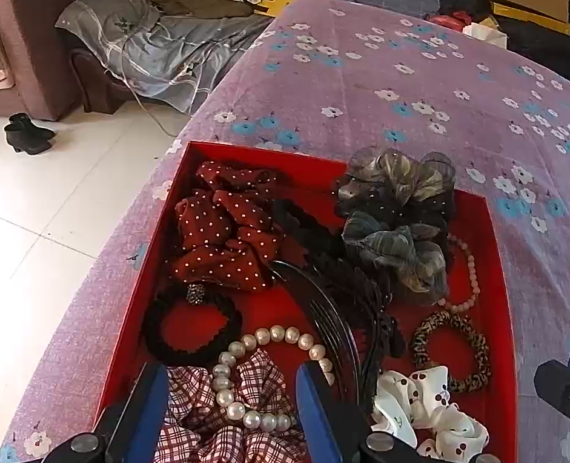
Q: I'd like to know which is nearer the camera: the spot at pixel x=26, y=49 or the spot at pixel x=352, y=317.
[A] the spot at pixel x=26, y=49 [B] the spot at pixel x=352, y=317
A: B
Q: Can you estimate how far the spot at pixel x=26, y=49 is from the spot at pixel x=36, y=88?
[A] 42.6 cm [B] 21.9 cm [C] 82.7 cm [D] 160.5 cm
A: B
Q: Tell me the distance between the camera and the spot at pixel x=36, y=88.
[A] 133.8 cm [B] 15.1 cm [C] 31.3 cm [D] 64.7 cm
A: A
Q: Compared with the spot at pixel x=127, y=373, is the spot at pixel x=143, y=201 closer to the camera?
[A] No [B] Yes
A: A
